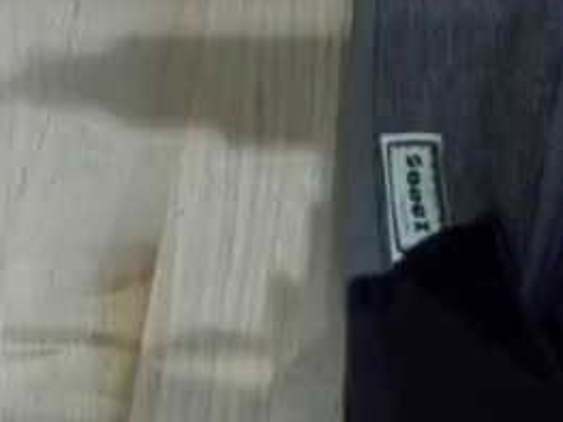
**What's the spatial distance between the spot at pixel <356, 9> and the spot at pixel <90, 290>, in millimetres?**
Roughly 129 millimetres in a straight line.

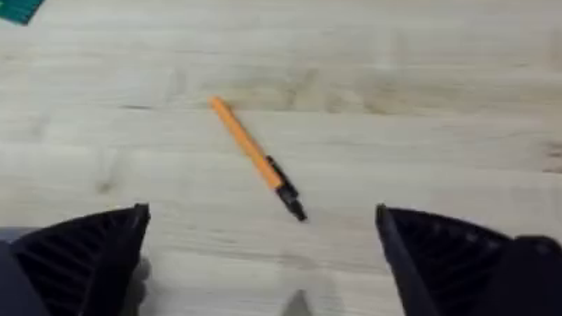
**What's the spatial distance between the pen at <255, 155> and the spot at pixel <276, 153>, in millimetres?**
Roughly 19 millimetres in a straight line.

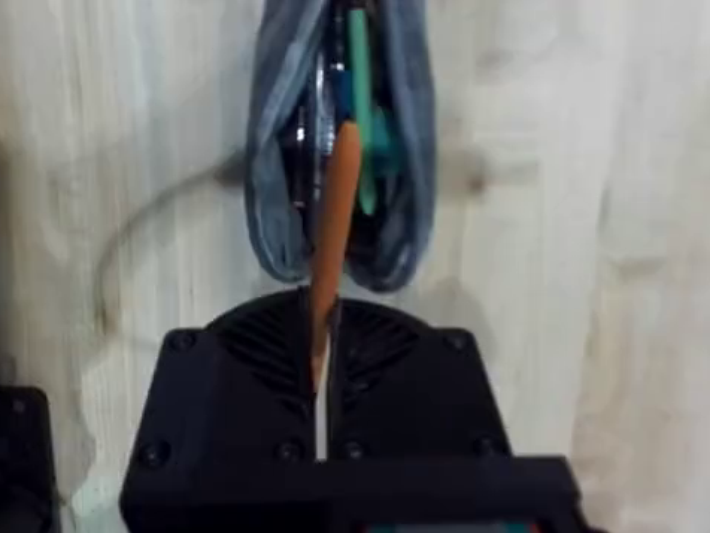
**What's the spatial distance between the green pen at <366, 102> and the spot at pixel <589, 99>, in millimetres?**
Roughly 148 millimetres in a straight line.

